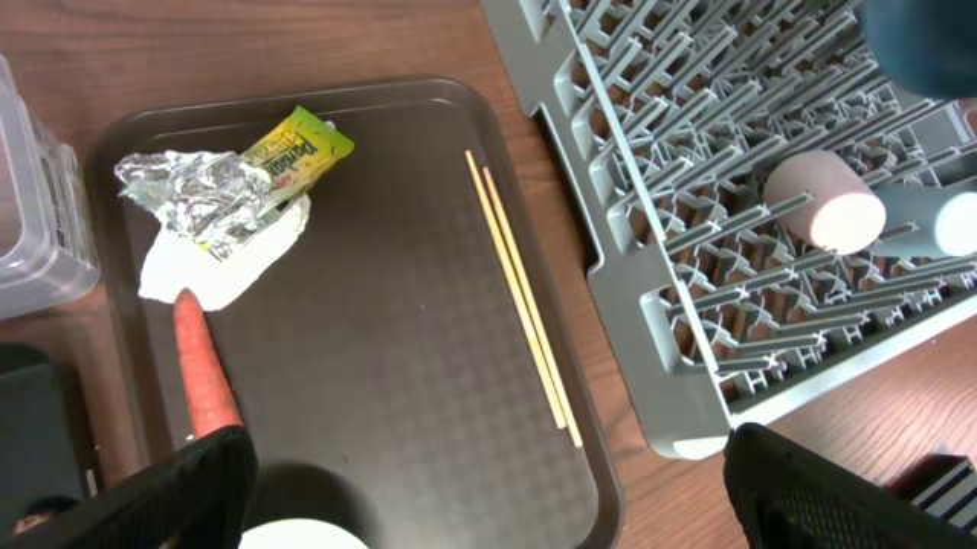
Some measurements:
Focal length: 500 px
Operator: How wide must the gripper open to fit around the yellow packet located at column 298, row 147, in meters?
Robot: The physical width of the yellow packet located at column 298, row 147 comes out to 0.059 meters.
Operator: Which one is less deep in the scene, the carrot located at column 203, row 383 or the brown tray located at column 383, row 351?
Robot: In this photo, of the carrot located at column 203, row 383 and the brown tray located at column 383, row 351, the one closer to the camera is the carrot.
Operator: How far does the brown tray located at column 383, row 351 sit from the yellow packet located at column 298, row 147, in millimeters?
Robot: Measured in 3D, the distance from the yellow packet located at column 298, row 147 to the brown tray located at column 383, row 351 is 163 millimeters.
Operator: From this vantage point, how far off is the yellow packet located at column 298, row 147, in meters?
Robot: In this image, the depth of the yellow packet located at column 298, row 147 is roughly 0.363 meters.
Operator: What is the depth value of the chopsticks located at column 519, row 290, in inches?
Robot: From the lens, the chopsticks located at column 519, row 290 is about 16.1 inches away.
